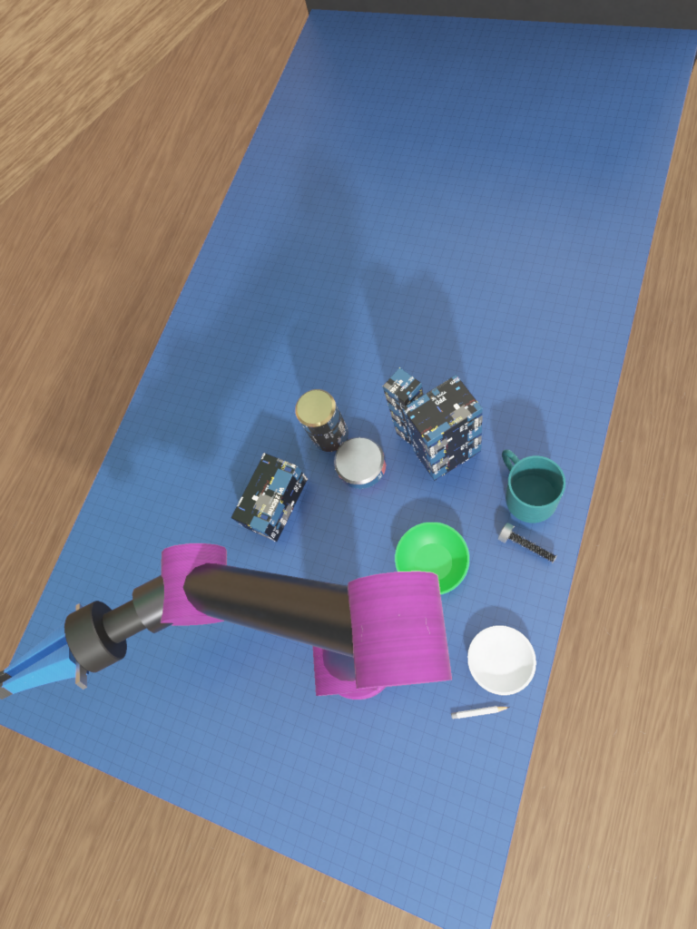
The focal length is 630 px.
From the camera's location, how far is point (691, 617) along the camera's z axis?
1554 mm

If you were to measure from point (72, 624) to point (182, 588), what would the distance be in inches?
5.74

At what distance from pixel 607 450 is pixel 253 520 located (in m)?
1.132

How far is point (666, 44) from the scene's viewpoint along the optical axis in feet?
4.144

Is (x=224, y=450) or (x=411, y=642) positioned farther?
(x=224, y=450)

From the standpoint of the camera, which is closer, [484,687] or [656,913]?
[484,687]

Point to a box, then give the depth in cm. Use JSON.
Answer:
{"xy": [269, 497], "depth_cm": 101.7}

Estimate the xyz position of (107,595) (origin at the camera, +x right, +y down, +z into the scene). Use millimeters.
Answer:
(-418, 228, 1091)

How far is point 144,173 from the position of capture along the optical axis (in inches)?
94.74

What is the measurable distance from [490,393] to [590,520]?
76.3 centimetres

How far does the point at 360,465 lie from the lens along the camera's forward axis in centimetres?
104.7

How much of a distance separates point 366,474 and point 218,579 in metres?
0.379

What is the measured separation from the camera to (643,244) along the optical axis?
1125mm

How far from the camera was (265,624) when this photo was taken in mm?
656

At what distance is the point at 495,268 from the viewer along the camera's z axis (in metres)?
1.164

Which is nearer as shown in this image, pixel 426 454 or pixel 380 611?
pixel 380 611

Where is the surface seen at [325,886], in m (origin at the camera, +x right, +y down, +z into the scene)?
(-0.055, 1.013, 1.507)

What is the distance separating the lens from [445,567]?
0.997 meters
